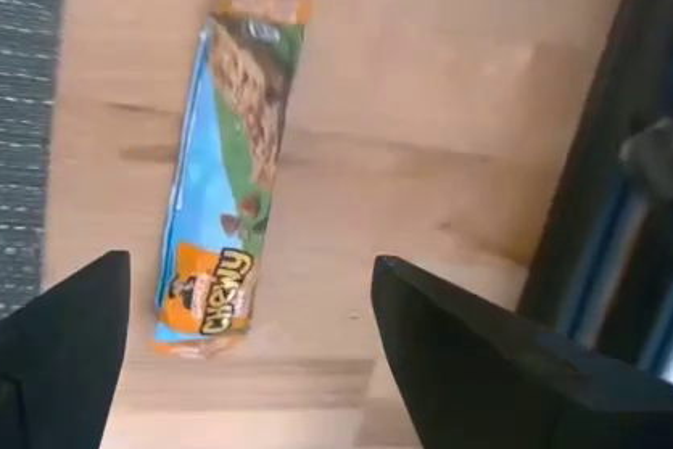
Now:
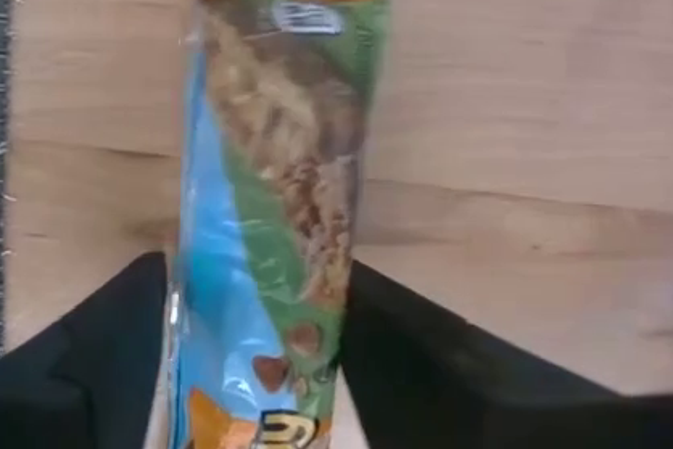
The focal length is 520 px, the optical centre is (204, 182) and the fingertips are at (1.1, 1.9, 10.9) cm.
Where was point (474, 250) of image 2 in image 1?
[332, 169]
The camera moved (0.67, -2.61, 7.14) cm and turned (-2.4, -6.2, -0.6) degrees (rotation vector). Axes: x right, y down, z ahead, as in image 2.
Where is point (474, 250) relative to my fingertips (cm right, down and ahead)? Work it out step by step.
In image 1: (332, 169)
Lens distortion: small
With the camera's turn undone = (332, 169) rotated by (2.4, 6.2, 0.6) degrees = (394, 148)
Disparity in y = 148 - 250 = -102 px
Pixels from centre = 148 - 182 = -34 px
Depth = (focal length * move down - pixels from centre * move ahead) / disparity = (520 * (-2.61) - (-34) * 7.14) / (-102) = (-1357.2 - (-242.76)) / (-102) = -1114.44 / (-102) = 10.9 cm
Right of the camera = (x - centre x) * depth / focal length = (474 - 204) * 10.9 / 520 = 5.7 cm
Down from the camera = (y - centre y) * depth / focal length = (250 - 182) * 10.9 / 520 = 1.4 cm
From the fingertips = (right, down, depth) - fingertips = (5.7, 1.4, 10.9) - (1.1, 1.9, 10.9) = (4.6, -0.5, 0.0) cm
Between the fingers? maybe
